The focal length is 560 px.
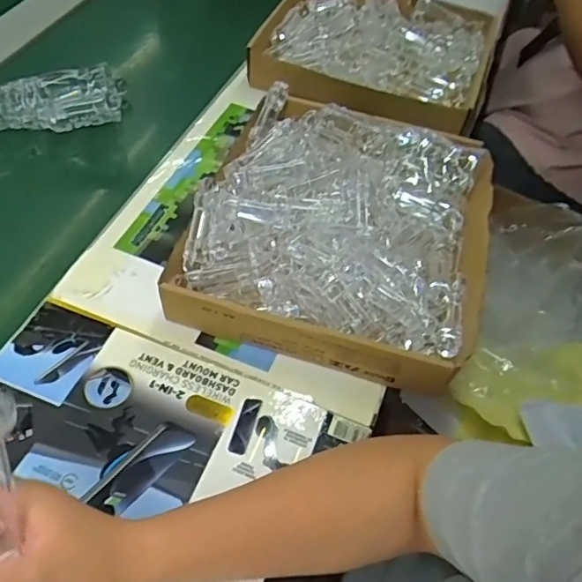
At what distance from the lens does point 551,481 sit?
0.969 feet

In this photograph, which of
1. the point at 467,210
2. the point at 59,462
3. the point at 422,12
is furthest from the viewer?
the point at 422,12

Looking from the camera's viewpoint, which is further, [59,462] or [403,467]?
[59,462]

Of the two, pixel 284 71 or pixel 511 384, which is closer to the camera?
pixel 511 384

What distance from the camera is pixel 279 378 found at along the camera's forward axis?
510 mm

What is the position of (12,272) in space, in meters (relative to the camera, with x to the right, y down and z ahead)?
(-0.386, -0.026, 0.771)

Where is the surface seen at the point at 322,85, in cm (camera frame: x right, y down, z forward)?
(4.0, -26.6, 71.7)

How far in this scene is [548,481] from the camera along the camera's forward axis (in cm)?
29.7

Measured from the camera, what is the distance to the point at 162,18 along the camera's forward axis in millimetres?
1233

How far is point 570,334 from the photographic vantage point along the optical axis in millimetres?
755

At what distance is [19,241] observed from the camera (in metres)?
0.763

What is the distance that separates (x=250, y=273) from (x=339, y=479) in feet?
0.716

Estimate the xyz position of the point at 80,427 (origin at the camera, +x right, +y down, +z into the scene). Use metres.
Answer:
(-0.178, 0.115, 0.469)

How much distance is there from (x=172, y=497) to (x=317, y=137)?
39.5cm

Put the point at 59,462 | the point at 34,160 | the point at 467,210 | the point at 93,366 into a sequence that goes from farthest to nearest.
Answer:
the point at 34,160 > the point at 467,210 > the point at 93,366 > the point at 59,462

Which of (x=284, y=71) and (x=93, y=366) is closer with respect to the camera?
(x=93, y=366)

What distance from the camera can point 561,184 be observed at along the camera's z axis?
86.9cm

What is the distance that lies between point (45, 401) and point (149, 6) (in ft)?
3.429

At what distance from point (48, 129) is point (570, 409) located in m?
0.700

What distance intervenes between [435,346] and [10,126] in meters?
0.568

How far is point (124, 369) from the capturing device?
0.507m

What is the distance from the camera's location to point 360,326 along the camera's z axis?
0.493 meters

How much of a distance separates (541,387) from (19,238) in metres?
0.698
